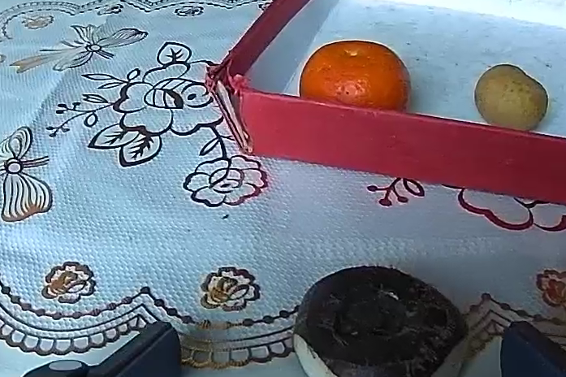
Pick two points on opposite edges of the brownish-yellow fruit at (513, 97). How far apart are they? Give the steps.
Real size ~ 3.1 cm
Opposite edges: (475, 89), (547, 105)
Apparent size = sqrt((547 - 475)**2 + (105 - 89)**2) = 74 px
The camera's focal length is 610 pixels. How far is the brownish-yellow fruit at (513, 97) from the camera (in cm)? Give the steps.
Distance from the camera = focal length * real size / apparent size = 610 * 3.1 / 74 = 25.6 cm
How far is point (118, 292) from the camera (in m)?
0.18
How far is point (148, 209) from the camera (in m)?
0.21
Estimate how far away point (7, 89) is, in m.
0.27
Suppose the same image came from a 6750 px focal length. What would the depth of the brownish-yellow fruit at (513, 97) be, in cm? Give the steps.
Distance from the camera = focal length * real size / apparent size = 6750 * 3.1 / 74 = 282.8 cm
